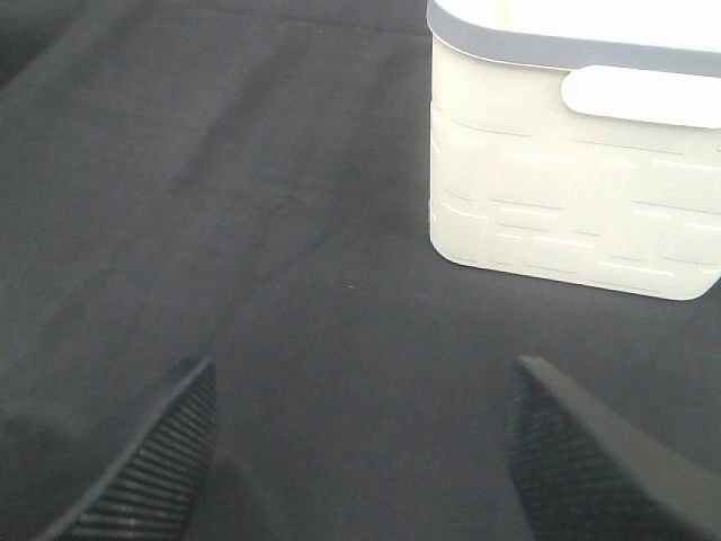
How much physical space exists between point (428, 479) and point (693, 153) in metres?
0.241

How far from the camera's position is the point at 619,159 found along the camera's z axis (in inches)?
12.86

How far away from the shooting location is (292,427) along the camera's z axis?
368mm

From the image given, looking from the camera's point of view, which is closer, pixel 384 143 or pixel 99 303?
pixel 99 303

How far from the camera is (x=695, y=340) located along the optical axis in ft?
1.329

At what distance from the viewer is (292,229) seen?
48.0 cm

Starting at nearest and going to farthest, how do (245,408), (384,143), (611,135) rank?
(611,135) → (245,408) → (384,143)

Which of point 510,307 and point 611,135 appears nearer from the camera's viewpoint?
point 611,135

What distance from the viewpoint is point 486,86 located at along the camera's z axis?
304mm

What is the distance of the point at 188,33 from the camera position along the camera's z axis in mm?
685

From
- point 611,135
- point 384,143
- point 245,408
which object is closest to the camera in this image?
point 611,135

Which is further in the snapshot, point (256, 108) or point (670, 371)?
point (256, 108)

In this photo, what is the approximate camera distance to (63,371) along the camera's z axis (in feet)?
1.302

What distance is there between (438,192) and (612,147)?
117mm

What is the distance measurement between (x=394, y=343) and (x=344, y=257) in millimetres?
89

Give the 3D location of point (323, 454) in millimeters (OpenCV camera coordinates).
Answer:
(-23, 128, 356)

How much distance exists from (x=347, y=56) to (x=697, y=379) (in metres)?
0.475

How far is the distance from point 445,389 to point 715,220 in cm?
19.9

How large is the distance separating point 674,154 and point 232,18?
56.6 cm

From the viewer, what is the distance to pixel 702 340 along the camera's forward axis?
40.5 cm

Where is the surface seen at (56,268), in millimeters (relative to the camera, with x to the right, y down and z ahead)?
(-243, 14, 456)

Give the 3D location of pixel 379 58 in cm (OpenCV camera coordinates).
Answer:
(2.1, -22.1, 64.8)

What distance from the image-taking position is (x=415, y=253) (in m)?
0.461
